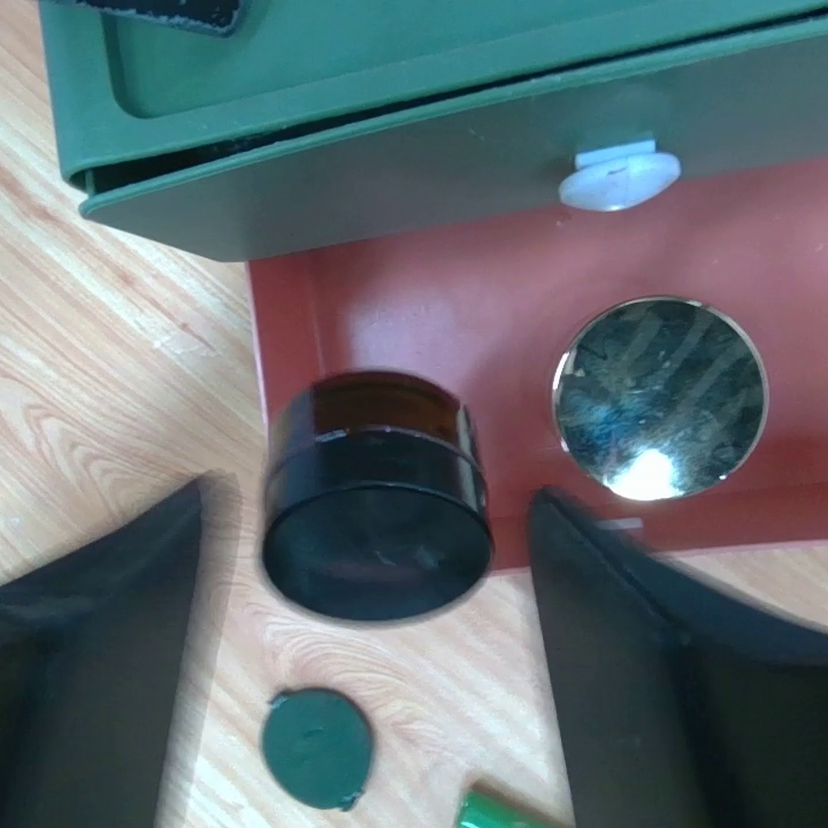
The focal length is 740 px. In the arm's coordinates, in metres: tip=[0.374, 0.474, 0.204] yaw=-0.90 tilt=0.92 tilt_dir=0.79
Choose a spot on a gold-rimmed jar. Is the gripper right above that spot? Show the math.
Gold-rimmed jar: at (660, 398)
Going straight down, the gripper lands at: (368, 496)
Error right in the image: about 0.069 m
Error up in the image: about 0.021 m
Image right, in the arm's axes = (cos(yaw), sin(yaw)) = (cos(-0.90), sin(-0.90)) = (0.622, -0.783)
Image up, in the arm's axes = (-sin(yaw), cos(yaw)) = (0.783, 0.622)
Move = error right * image right + error up * image up = 0.069 * (0.622, -0.783) + 0.021 * (0.783, 0.622) = (0.059, -0.041) m
New position = tip + move = (0.374, 0.474) + (0.059, -0.041) = (0.433, 0.433) m
Length of the move = sqrt(0.059^2 + (-0.041)^2) = 0.072 m
Lined up (within 0.02 m)? 0.072 >= 0.02, so no
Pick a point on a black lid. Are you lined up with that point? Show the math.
Black lid: at (376, 508)
Going straight down, the gripper lands at: (368, 496)
Error right in the image: about 0.006 m
Error up in the image: about 0.000 m
Image right, in the arm's axes = (cos(yaw), sin(yaw)) = (cos(-0.90), sin(-0.90)) = (0.622, -0.783)
Image up, in the arm's axes = (-sin(yaw), cos(yaw)) = (0.783, 0.622)
Move = error right * image right + error up * image up = 0.006 * (0.622, -0.783) + 0.000 * (0.783, 0.622) = (0.004, -0.005) m
New position = tip + move = (0.374, 0.474) + (0.004, -0.005) = (0.378, 0.469) m
Length of the move = sqrt(0.004^2 + (-0.005)^2) = 0.006 m
Lined up (within 0.02 m)? 0.006 < 0.02, so yes
